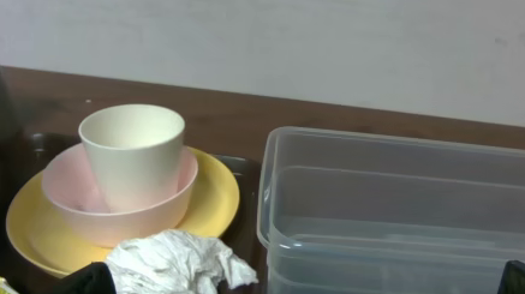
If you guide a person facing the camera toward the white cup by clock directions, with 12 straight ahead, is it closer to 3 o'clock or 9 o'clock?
3 o'clock
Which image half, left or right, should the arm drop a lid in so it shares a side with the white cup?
left
